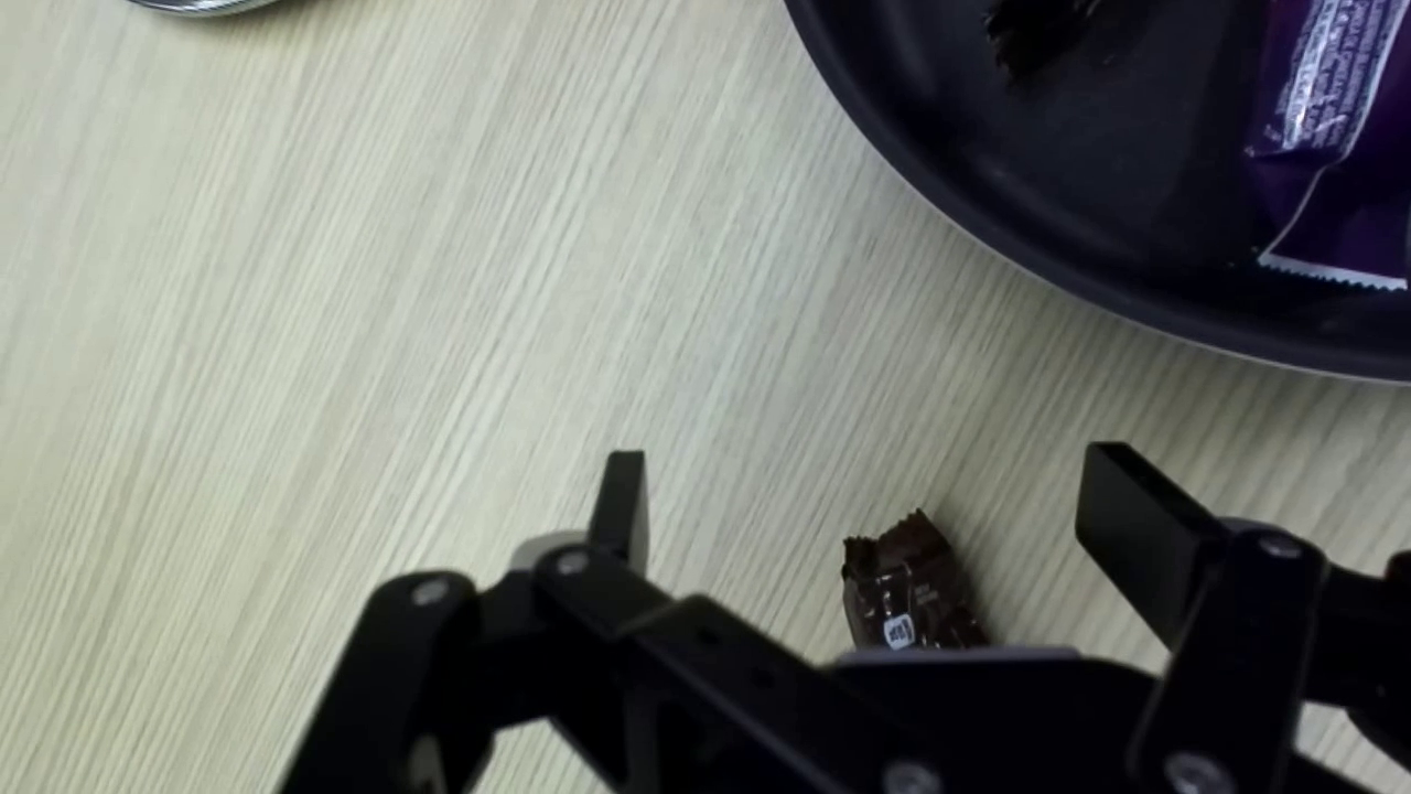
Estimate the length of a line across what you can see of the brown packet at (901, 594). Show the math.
Physical span: about 3.4 cm
Edges: (846, 615), (966, 572)
Apparent span = sqrt((966 - 846)^2 + (615 - 572)^2) = 127 px
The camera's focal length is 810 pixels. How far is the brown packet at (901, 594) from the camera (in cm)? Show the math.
Depth = focal length * physical span / apparent span = 810 * 3.4 / 127 = 21.7 cm
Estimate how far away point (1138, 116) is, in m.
0.213
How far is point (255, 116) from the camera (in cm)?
32.7
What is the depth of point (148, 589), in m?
0.324
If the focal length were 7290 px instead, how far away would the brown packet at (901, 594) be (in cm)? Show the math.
Depth = focal length * physical span / apparent span = 7290 * 3.4 / 127 = 195.2 cm
